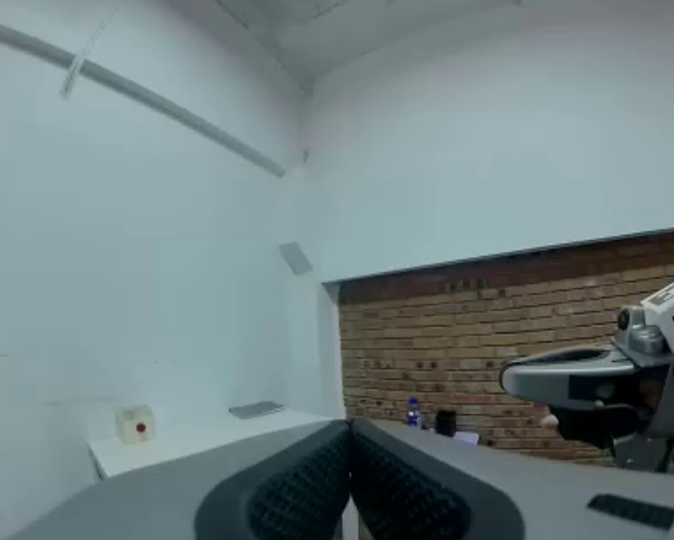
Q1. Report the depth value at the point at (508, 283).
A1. 1.30 m

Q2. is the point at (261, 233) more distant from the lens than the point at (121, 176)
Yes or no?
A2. yes

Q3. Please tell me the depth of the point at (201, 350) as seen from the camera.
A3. 1.14 m

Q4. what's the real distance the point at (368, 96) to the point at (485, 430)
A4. 2.30 m

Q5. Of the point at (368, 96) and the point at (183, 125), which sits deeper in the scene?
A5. the point at (368, 96)

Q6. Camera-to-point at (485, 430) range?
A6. 1.21 m

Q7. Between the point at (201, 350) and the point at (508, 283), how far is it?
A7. 1.60 m

